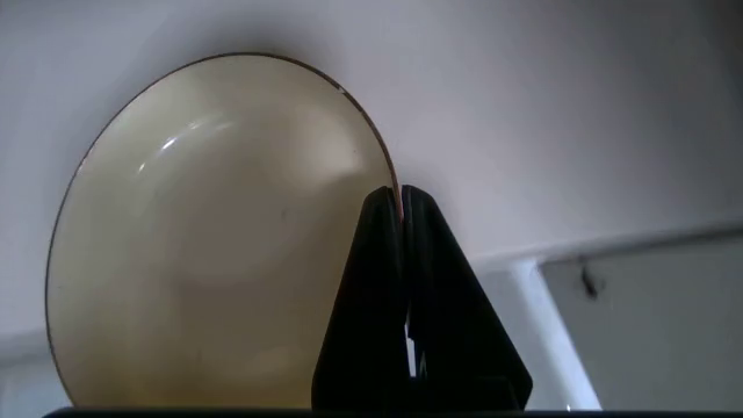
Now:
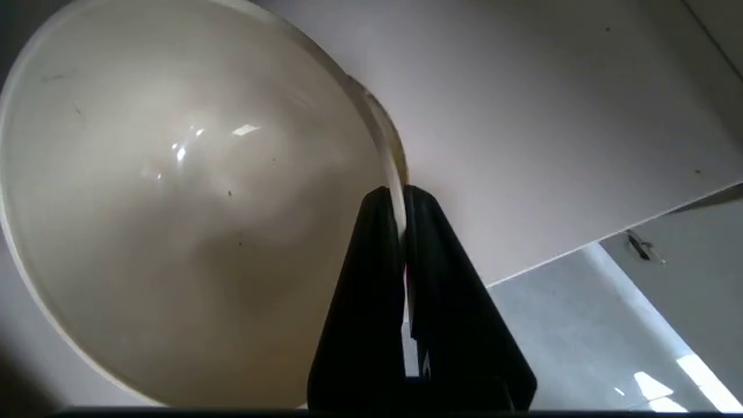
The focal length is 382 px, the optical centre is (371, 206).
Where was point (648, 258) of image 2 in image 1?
[595, 296]
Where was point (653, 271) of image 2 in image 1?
[592, 306]
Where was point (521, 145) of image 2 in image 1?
[543, 127]
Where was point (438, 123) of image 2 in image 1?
[459, 81]
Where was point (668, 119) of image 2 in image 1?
[695, 138]
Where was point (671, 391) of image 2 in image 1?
out of view
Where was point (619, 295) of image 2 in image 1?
[535, 330]
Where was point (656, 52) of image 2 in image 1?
[702, 69]
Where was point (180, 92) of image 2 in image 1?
out of view
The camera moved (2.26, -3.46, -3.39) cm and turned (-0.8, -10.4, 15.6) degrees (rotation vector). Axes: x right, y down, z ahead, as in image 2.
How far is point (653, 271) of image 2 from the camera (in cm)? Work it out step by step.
Same point in image 1: (592, 306)
Lens distortion: small
With the camera's turn undone = (592, 306) rotated by (0.8, 10.4, -15.6) degrees = (717, 232)
Shift in x = 717 - 653 = 64 px
Pixels from centre = 717 - 371 = 346 px
Depth = (focal length · move right - pixels from centre · move ahead) / shift = (382 · 2.26 - 346 · (-3.39)) / 64 = (863.32 - (-1172.94)) / 64 = 2036.26 / 64 = 31.8 cm
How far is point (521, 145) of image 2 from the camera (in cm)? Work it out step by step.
Same point in image 1: (543, 127)
Lens distortion: small
With the camera's turn undone = (543, 127) rotated by (0.8, 10.4, -15.6) degrees = (602, 55)
Shift in y = 55 - 145 = -90 px
Pixels from centre = 55 - 206 = -151 px
Depth = (focal length · move down - pixels from centre · move ahead) / shift = (382 · (-3.46) - (-151) · (-3.39)) / (-90) = (-1321.72 - 511.89) / (-90) = -1833.61 / (-90) = 20.4 cm
